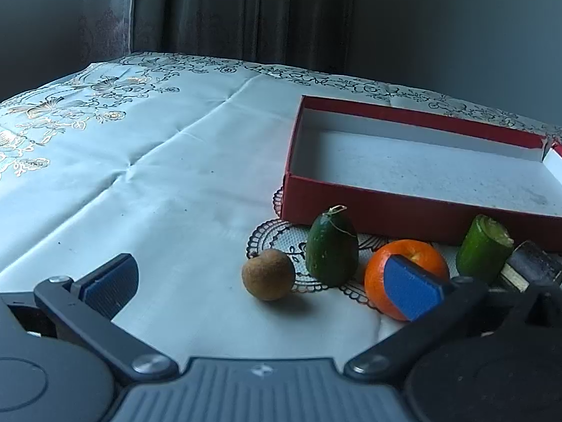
[request] Relative to the brown longan, which way is the shallow red box located at (x=452, y=222) in the photo: right or left?
Options: left | right
[reply] right
[request] Looking at the gripper camera image, is the brown longan narrower than 0.01m?
Options: No | Yes
[reply] No
